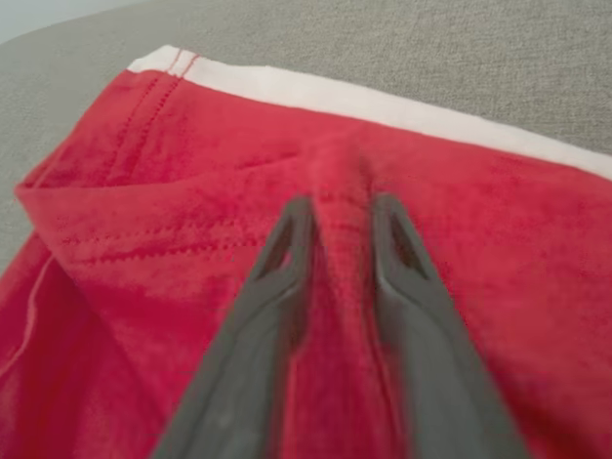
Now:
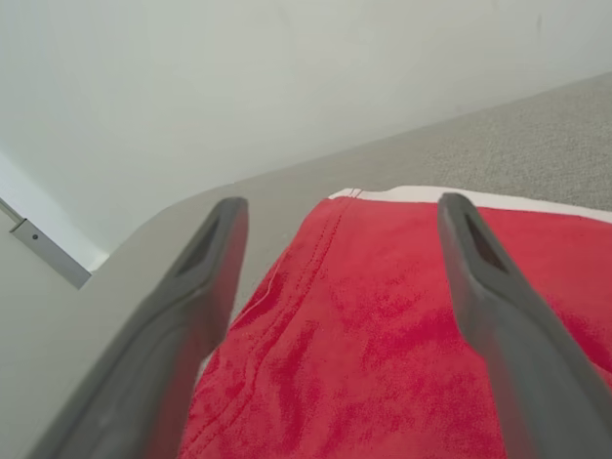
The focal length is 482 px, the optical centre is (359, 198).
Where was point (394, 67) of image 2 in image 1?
out of view
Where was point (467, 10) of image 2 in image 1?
out of view
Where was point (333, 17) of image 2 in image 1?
out of view
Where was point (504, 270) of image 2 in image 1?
on the gripper
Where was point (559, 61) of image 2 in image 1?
out of view
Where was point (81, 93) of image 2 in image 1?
out of view
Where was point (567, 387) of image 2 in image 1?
on the gripper
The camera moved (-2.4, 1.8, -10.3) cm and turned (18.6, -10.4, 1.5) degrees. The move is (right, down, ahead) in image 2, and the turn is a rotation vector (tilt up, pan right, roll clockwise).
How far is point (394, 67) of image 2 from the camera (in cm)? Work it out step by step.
Match in image 1: out of view, so can't triangulate
Depth by eye ~ 59.1 cm
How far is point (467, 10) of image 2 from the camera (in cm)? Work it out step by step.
Match in image 1: out of view, so can't triangulate
Depth by eye ~ 52.0 cm
